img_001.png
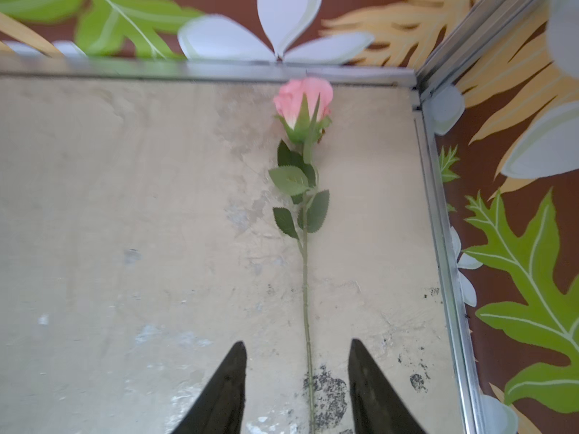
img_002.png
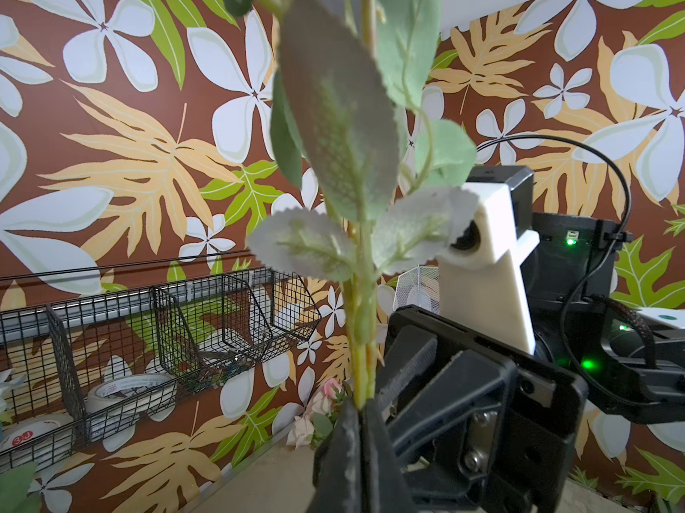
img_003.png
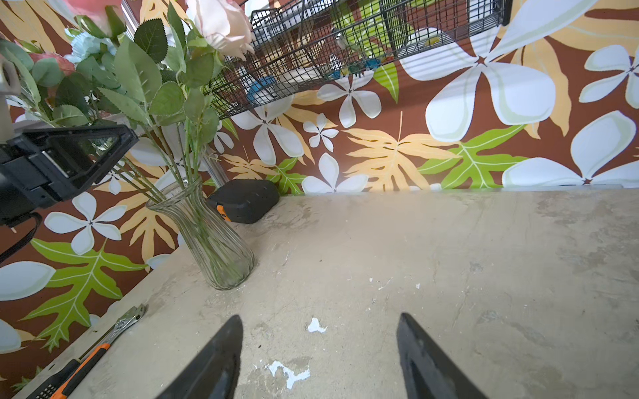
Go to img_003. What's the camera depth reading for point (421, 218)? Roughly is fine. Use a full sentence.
The z-distance from the camera to point (421, 218) is 0.44m.

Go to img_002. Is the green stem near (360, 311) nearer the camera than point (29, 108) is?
yep

